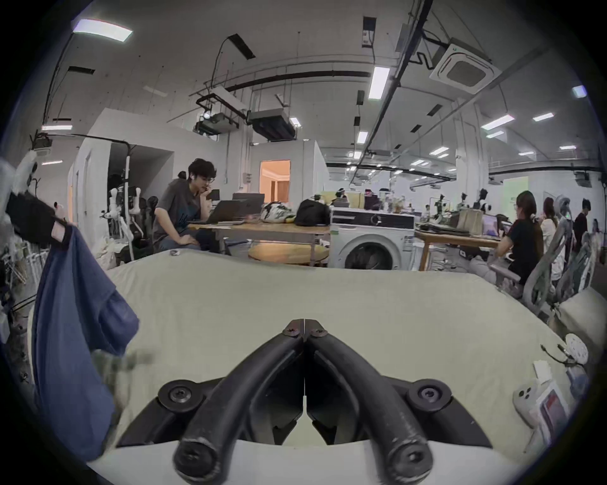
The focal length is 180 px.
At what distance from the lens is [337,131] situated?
6.927m

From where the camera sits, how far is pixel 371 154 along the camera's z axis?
7.042 metres

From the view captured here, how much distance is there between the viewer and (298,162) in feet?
18.793

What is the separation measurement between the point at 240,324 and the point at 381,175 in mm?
8416

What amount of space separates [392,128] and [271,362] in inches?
362.98

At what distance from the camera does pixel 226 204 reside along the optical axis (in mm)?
1102

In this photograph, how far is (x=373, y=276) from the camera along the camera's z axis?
2.596ft

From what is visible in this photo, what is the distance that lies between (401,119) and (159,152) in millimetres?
8891

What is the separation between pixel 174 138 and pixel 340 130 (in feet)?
21.373

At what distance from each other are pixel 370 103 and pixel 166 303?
26.206ft

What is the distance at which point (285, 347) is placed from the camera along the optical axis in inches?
3.15

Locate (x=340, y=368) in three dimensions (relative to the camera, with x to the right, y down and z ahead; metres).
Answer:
(0.016, 0.054, 0.064)

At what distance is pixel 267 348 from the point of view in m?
0.077

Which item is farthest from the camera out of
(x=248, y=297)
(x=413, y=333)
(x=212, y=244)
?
(x=212, y=244)

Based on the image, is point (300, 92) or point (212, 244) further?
point (300, 92)

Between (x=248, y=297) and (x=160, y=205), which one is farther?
(x=160, y=205)

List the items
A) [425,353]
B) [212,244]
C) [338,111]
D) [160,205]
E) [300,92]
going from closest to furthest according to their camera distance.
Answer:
[425,353]
[160,205]
[212,244]
[300,92]
[338,111]

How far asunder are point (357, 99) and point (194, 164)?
22.628 ft

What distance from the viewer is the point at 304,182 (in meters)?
5.878

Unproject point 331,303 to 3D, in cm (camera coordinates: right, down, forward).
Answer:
(8.9, 19.5, 55.0)

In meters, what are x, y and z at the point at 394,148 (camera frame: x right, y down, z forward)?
(4.208, -4.334, 6.881)

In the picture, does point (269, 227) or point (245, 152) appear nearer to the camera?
point (269, 227)

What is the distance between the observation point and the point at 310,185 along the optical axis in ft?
19.373
